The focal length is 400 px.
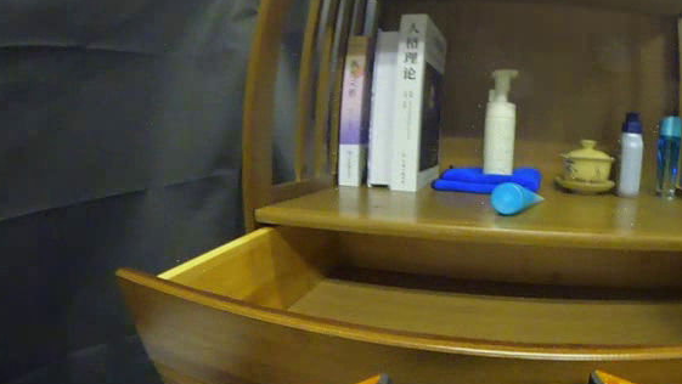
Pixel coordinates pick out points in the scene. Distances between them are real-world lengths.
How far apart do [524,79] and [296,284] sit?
19.72 inches

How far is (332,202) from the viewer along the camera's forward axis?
0.436m

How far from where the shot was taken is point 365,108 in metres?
0.532

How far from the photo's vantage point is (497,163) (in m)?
0.519

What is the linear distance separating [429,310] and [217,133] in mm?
762

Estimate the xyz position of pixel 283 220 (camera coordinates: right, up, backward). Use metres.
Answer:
(-0.056, -0.030, -0.381)

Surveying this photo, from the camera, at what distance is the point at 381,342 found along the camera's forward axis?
15.6 cm

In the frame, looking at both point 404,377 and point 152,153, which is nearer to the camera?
point 404,377

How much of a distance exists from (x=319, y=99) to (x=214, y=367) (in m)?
0.382

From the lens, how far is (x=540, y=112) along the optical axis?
22.84 inches

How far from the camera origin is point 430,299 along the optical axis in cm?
41.4

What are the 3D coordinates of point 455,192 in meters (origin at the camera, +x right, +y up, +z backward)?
(0.144, -0.001, -0.490)

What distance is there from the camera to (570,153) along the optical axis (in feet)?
1.576

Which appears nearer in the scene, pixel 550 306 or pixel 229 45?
pixel 550 306

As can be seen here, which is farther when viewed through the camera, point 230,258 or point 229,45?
point 229,45

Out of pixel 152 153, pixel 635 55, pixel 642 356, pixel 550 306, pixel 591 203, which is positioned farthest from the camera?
pixel 152 153

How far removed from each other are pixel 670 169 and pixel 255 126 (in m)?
0.561

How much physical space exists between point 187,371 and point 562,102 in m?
0.647

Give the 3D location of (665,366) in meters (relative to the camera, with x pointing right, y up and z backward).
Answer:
(0.122, -0.082, -0.104)

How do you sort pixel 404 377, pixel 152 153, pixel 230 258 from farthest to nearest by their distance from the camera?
1. pixel 152 153
2. pixel 230 258
3. pixel 404 377

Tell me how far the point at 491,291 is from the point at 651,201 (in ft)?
0.881

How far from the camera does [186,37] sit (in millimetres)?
915

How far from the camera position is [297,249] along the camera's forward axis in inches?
16.83
